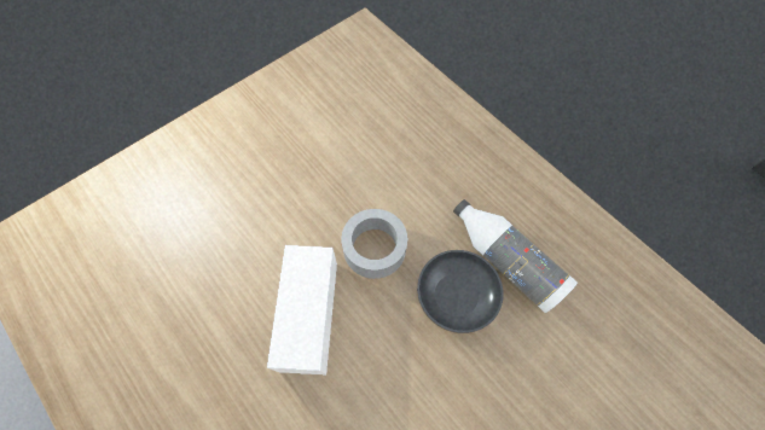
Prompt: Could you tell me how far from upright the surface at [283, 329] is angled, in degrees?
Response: 90°

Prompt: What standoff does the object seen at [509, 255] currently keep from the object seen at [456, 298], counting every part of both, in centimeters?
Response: 0.6 centimetres

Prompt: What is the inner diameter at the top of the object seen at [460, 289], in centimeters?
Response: 13.1 centimetres

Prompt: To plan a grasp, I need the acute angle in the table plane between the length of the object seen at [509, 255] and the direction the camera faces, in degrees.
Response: 44°

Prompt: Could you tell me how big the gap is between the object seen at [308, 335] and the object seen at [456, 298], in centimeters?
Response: 13.7 centimetres

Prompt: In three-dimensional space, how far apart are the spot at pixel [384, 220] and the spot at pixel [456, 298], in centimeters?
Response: 17.8 centimetres

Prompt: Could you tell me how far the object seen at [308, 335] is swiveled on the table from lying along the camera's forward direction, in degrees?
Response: 1°

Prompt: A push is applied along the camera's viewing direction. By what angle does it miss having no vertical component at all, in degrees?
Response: 64°

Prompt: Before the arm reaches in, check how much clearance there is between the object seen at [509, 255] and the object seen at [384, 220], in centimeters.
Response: 9.4 centimetres

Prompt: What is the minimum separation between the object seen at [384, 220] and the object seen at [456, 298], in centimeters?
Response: 3.8 centimetres

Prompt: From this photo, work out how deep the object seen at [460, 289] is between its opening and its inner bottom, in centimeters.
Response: 3.3 centimetres

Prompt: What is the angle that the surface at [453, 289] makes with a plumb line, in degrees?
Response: 90°

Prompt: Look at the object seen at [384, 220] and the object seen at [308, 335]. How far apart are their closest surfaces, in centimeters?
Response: 1.6 centimetres

